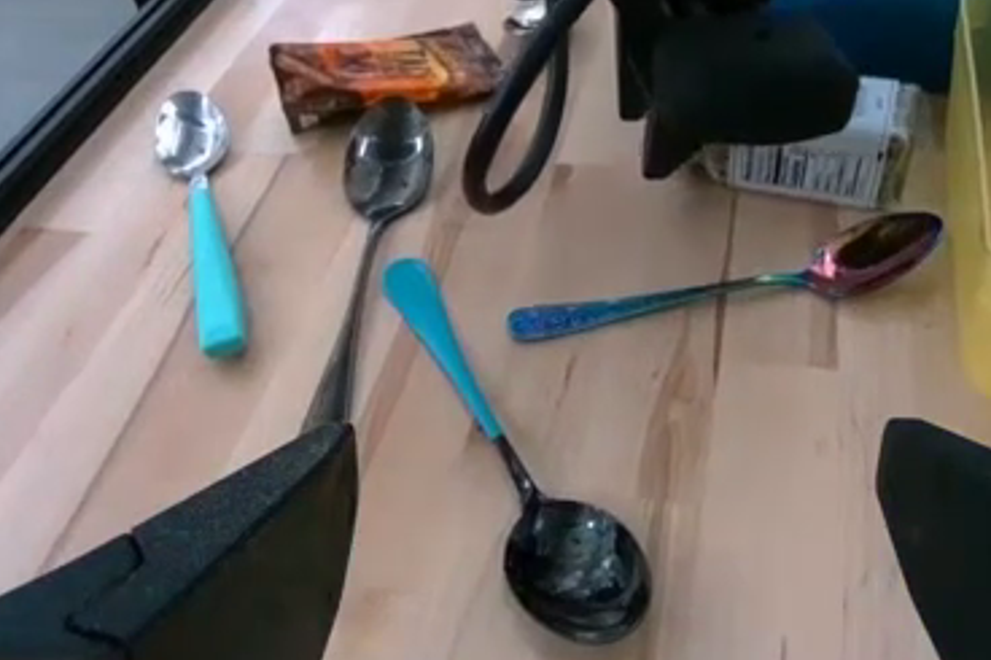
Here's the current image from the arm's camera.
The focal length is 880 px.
Would moving the gripper left take it away from the shiny purple spoon located at 876,251? Return JSON.
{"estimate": true}
From the camera's view, does the brown snack packet located at 434,68 sit left or right of the gripper? Return JSON.
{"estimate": "left"}
Tell me whether the shiny purple spoon located at 876,251 needs to go down or up in the image to reach the brown snack packet located at 434,68. Return JSON.
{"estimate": "up"}
